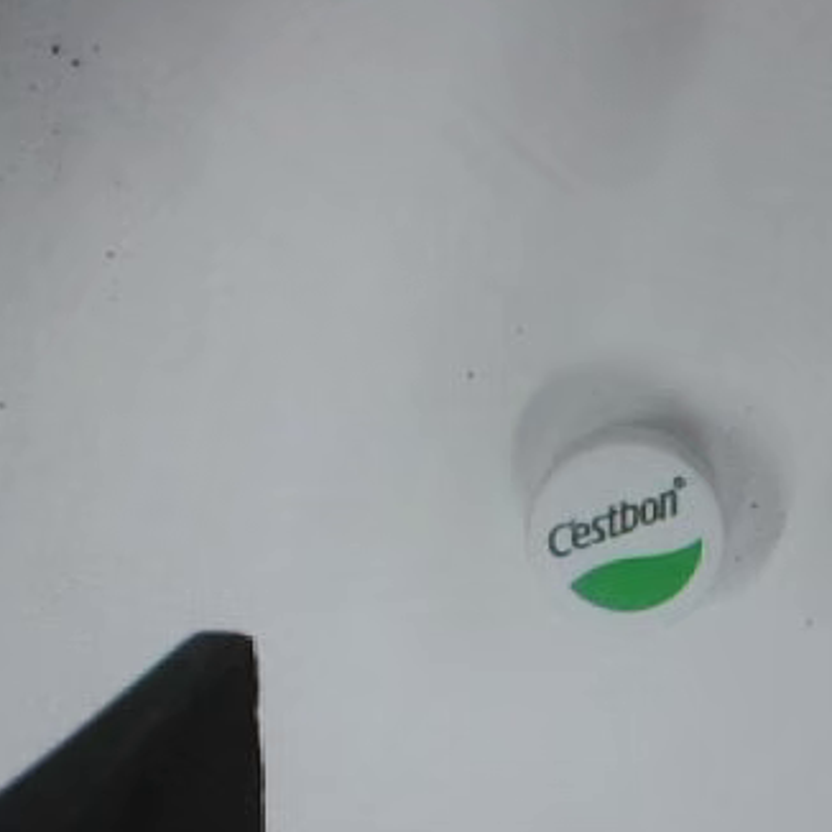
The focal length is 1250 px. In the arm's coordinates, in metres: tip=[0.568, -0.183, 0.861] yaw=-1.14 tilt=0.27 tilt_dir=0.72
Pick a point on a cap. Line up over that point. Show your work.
Cap: pixel (629, 529)
Spot straight below the gripper: (609, 568)
Offset right in the picture ≈ 0.003 m
Offset up in the picture ≈ 0.005 m
Picture right, in the arm's axes = (cos(yaw), sin(yaw)) = (cos(-1.14), sin(-1.14)) = (0.418, -0.909)
Picture up, in the arm's axes = (-sin(yaw), cos(yaw)) = (0.909, 0.418)
Move = offset right · picture right + offset up · picture up = 0.003 · (0.418, -0.909) + 0.005 · (0.909, 0.418) = (0.006, -0.001) m
Target = tip + move = (0.568, -0.183) + (0.006, -0.001) = (0.574, -0.184) m
Distance to move = √(0.006² + (-0.001)²) = 0.006 m
Lined up already (within 0.02 m)? 0.006 < 0.02, so yes
